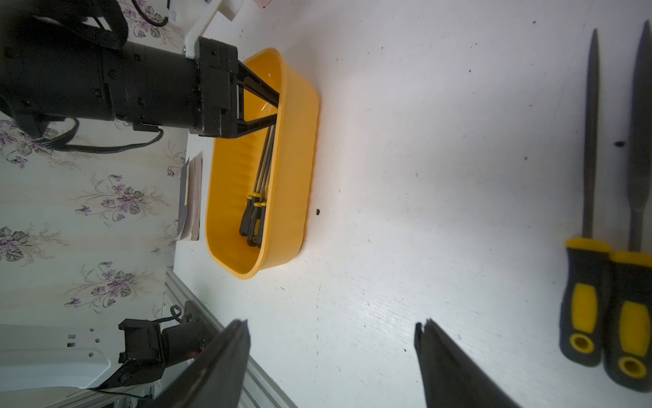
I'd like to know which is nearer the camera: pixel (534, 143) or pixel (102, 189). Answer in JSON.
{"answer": "pixel (534, 143)"}
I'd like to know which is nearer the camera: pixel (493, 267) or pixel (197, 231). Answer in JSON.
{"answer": "pixel (493, 267)"}
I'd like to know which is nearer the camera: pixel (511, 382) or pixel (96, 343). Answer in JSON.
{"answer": "pixel (511, 382)"}
